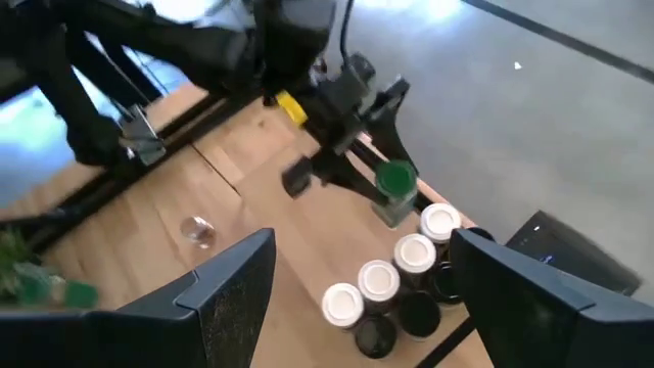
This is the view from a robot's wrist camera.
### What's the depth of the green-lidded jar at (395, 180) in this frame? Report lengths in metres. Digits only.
0.361

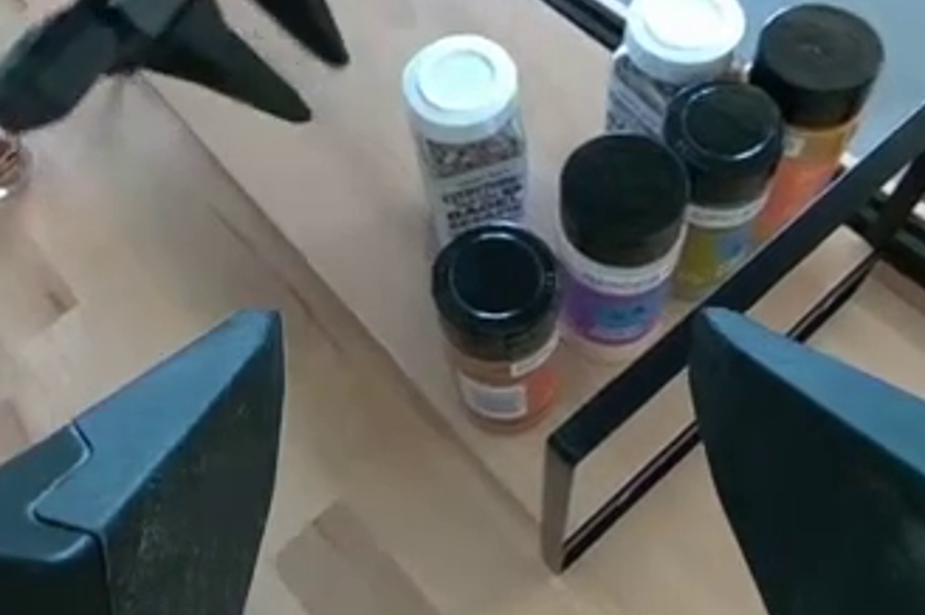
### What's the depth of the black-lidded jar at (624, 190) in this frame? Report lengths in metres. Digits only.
0.318

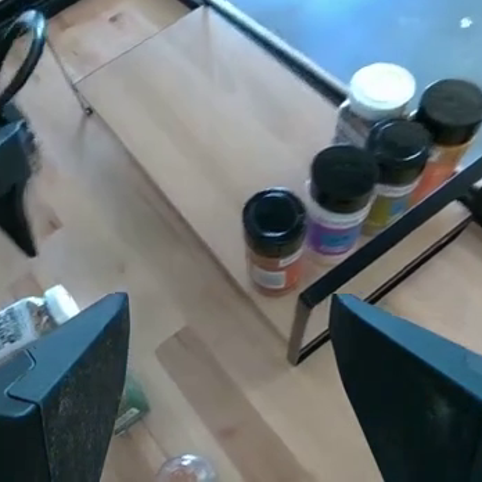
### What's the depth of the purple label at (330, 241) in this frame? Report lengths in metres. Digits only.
0.348

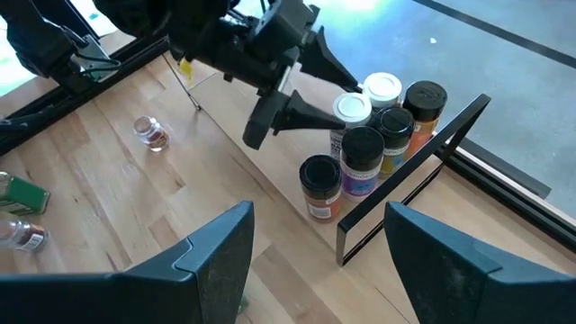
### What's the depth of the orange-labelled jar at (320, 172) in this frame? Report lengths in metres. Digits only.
0.306

